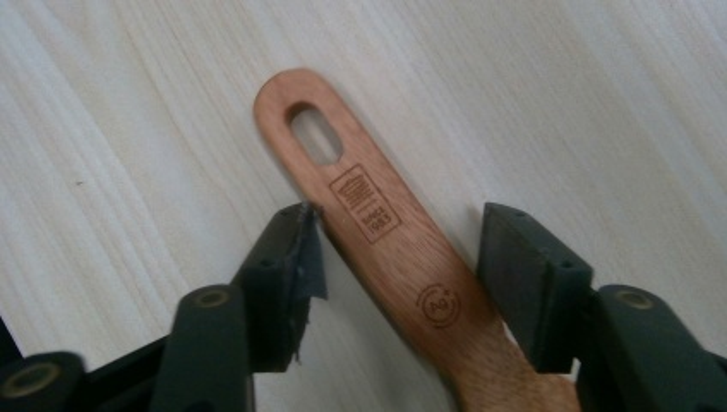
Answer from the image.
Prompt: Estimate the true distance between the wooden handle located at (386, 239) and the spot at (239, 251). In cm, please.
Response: Approx. 4.5 cm

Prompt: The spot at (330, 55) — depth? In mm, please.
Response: Approx. 116 mm

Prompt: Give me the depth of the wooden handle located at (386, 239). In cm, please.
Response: Approx. 10.5 cm

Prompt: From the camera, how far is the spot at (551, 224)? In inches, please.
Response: Approx. 4.5 in

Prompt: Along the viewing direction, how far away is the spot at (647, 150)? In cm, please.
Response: Approx. 11.5 cm

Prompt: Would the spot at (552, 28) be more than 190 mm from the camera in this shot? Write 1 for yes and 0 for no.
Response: 0

